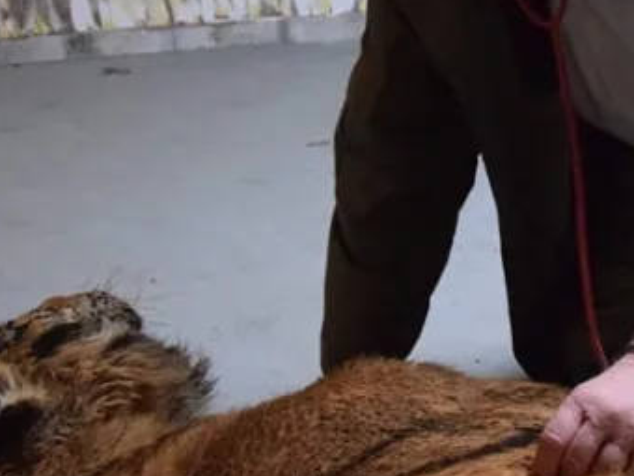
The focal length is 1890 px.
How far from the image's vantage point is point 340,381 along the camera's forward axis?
2.34 m

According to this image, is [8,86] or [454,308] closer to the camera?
[454,308]

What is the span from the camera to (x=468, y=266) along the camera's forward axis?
3950 mm

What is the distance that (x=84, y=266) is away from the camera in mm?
4019

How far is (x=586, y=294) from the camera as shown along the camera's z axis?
268 cm

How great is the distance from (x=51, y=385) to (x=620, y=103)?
0.97 meters

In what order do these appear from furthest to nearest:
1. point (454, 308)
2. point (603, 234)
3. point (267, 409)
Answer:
point (454, 308) → point (603, 234) → point (267, 409)

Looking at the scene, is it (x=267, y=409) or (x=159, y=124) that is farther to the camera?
(x=159, y=124)

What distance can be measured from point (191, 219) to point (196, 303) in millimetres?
594

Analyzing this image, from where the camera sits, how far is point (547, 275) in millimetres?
2960

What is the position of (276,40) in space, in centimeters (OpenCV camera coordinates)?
(-13, -65, 625)

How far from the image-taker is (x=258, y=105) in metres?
5.40

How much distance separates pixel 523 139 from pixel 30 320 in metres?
0.75

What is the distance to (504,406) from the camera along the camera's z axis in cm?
227

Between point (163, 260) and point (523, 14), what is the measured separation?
1.57 meters

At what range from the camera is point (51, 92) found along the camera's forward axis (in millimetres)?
5627

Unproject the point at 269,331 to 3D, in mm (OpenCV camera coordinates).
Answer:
(-87, 176, 3609)

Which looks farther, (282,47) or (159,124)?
(282,47)

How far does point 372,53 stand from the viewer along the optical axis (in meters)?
2.78

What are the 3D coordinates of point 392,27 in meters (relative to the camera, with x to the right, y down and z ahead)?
(0.11, -0.31, 2.73)

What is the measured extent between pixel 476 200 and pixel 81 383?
2099 mm

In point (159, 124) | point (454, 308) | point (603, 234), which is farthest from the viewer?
point (159, 124)

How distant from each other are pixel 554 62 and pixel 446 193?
0.30 meters
